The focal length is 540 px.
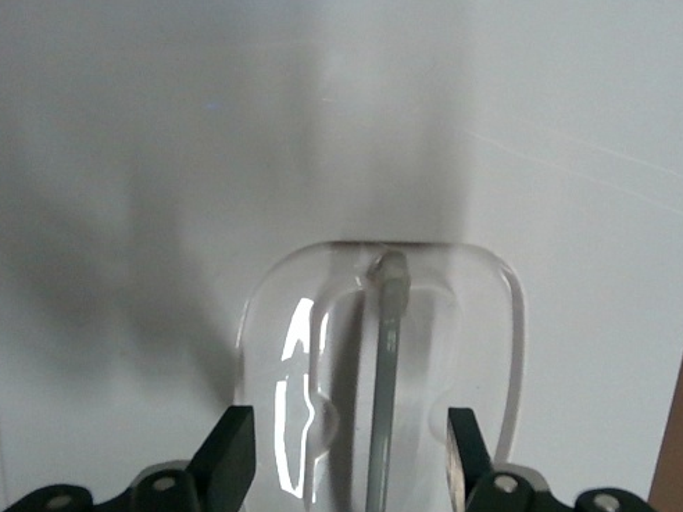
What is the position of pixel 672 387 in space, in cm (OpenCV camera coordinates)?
(12.8, 5.1, 19.8)

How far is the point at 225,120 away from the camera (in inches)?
5.67

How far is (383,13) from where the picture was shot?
0.142 metres

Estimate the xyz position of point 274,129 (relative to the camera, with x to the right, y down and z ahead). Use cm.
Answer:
(-1.8, -3.4, 14.7)

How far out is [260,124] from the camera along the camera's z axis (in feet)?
0.478

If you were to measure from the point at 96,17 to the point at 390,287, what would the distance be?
0.334ft

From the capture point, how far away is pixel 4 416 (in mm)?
157

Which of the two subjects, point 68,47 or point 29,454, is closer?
point 68,47

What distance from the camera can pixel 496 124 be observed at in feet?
0.514

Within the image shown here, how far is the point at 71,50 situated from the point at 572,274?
16.0 cm

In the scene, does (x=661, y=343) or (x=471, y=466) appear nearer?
(x=471, y=466)

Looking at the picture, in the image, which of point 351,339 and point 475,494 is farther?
point 351,339

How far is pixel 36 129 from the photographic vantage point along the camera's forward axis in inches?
5.42

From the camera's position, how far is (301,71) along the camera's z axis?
0.143m

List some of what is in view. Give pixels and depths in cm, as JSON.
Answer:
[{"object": "thin grey handle", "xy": [386, 368], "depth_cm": 16.1}]

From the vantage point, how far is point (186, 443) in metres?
0.170

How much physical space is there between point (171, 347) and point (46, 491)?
0.052 m

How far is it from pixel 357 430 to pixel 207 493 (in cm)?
6.1
